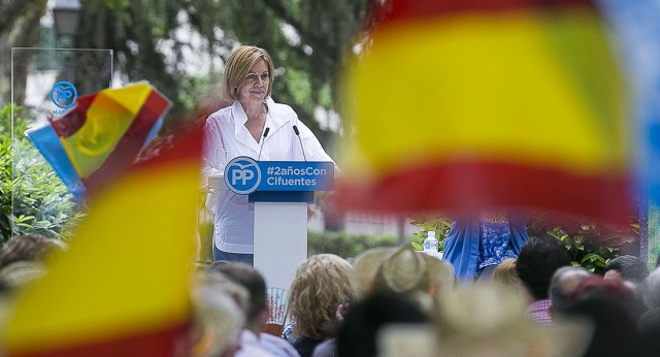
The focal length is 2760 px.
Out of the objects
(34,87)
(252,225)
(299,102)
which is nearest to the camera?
(252,225)

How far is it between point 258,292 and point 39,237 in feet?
5.33

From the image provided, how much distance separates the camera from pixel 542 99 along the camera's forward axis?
603 centimetres

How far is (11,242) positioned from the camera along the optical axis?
8.73 m

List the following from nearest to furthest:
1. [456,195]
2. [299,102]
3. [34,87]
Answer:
[456,195]
[34,87]
[299,102]

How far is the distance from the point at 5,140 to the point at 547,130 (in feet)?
39.8

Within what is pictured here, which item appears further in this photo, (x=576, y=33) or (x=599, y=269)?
(x=599, y=269)

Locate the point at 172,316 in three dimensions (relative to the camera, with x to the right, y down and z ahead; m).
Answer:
(-0.32, 0.28, 5.61)

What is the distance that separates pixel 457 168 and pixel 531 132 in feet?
0.96

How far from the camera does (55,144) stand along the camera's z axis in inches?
470

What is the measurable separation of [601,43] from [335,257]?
12.8 ft

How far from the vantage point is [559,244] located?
10398 millimetres

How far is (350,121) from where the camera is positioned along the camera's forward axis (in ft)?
21.5

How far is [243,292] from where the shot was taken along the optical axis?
6516 mm

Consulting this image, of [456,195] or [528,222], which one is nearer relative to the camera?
[456,195]

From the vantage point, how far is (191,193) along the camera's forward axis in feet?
18.7

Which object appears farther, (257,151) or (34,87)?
(34,87)

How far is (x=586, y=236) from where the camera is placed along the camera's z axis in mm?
15703

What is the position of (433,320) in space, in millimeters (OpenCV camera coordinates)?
(207, 283, 5516)

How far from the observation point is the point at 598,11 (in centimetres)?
614

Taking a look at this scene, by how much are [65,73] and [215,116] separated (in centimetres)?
450

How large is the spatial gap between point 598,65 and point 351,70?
0.69 metres

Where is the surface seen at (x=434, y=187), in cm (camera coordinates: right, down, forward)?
(22, 2, 579)
